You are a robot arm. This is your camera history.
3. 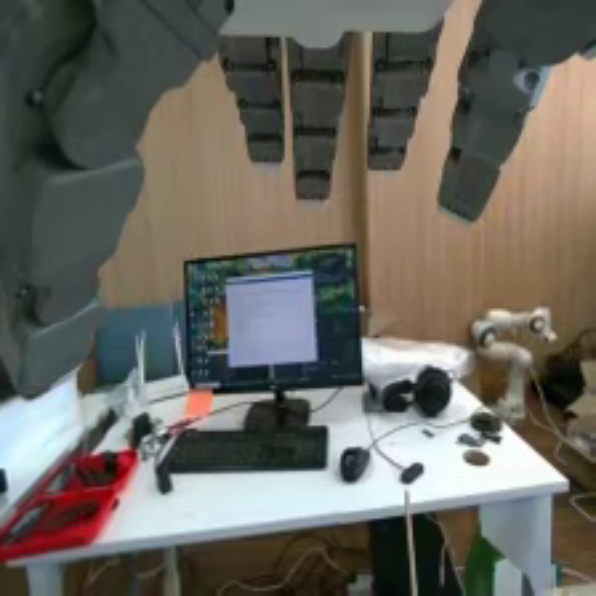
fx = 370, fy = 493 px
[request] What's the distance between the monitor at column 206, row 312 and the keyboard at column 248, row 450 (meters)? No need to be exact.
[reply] 0.36 meters
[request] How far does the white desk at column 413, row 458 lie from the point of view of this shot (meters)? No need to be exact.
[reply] 0.91 meters
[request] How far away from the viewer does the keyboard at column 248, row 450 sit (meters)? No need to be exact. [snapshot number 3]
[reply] 0.98 meters
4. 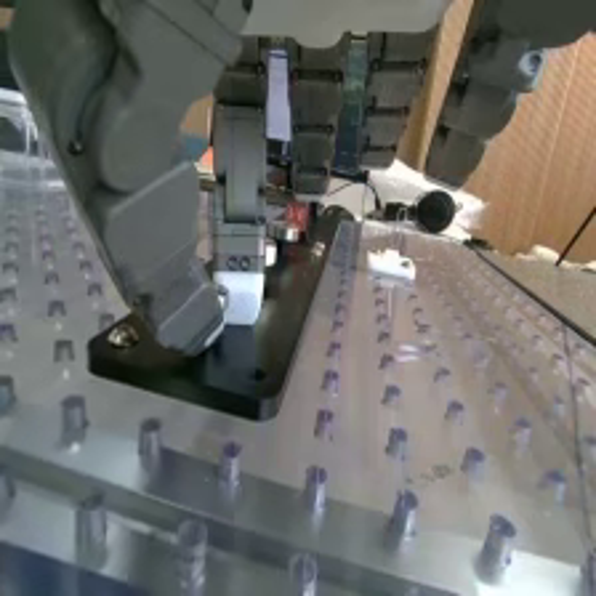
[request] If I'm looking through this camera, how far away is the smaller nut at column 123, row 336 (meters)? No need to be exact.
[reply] 0.13 meters
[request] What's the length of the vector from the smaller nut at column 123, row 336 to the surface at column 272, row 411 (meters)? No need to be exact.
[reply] 0.06 meters
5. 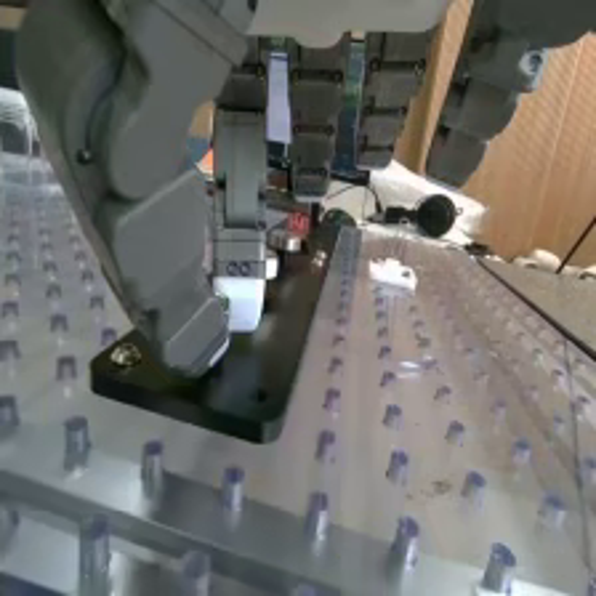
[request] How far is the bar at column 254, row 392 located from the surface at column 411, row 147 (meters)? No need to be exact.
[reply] 2.91 meters
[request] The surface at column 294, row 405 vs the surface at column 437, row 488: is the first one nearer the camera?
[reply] no
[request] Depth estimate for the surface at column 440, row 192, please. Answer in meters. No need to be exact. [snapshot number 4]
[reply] 1.07 meters
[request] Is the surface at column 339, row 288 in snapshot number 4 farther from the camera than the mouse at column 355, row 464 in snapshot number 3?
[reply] no
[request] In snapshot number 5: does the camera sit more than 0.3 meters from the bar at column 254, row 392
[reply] no
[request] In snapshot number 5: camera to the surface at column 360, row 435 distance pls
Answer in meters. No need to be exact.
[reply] 0.13 meters
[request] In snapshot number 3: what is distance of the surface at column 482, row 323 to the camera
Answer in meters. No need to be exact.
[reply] 2.60 meters
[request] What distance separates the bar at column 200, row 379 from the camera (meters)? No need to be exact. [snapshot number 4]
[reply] 0.12 meters
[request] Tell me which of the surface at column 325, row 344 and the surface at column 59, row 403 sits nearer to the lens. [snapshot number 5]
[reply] the surface at column 59, row 403
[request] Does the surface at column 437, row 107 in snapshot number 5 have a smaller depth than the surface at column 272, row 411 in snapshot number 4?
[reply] no
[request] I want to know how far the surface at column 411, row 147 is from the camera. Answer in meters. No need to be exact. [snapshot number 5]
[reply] 2.77 meters
